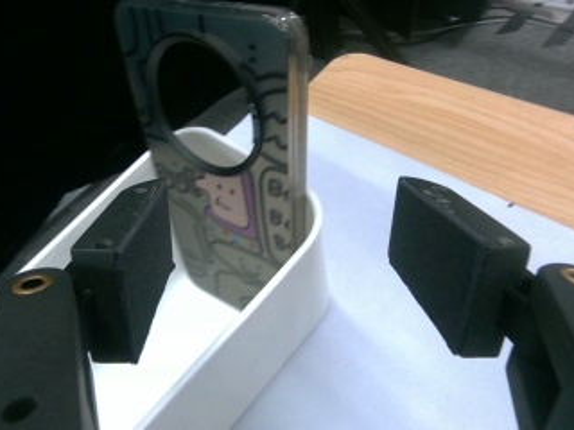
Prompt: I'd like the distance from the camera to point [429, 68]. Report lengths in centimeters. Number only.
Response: 128.7

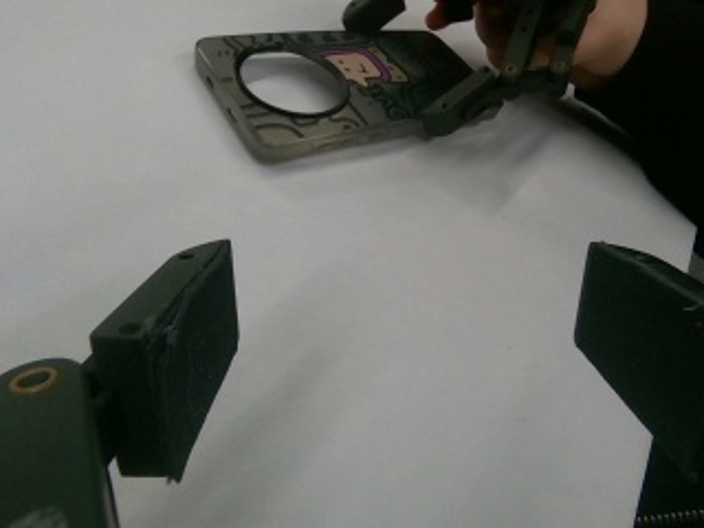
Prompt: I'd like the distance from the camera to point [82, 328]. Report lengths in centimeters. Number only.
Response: 14.5

